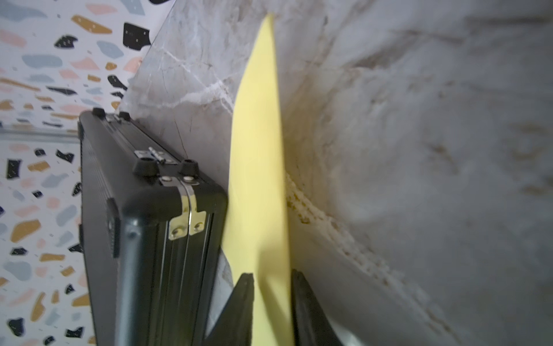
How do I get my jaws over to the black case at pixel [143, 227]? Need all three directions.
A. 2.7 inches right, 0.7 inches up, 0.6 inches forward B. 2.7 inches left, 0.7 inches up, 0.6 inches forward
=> B. 2.7 inches left, 0.7 inches up, 0.6 inches forward
